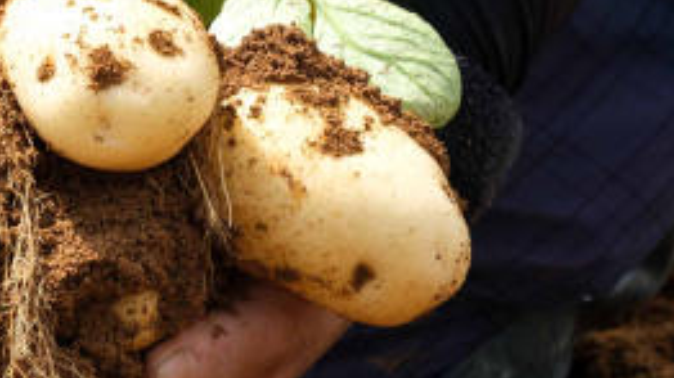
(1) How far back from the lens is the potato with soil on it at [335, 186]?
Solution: 63.0 cm
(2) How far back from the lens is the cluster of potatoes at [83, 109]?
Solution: 60.4 cm
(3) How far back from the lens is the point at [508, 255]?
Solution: 79.8 cm
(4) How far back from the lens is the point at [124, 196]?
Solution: 62.9 cm
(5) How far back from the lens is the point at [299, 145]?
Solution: 63.5 cm
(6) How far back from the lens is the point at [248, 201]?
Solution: 63.9 cm
